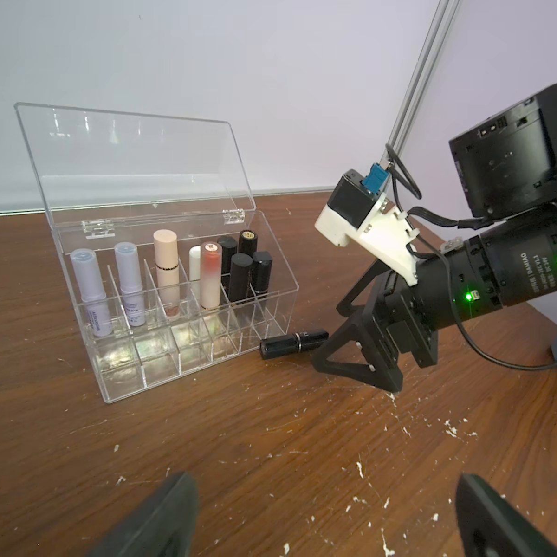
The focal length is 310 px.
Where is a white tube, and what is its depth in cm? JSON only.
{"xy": [85, 262], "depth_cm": 24.8}
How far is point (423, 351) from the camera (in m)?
0.24
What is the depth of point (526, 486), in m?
0.31
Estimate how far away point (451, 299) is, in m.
0.23
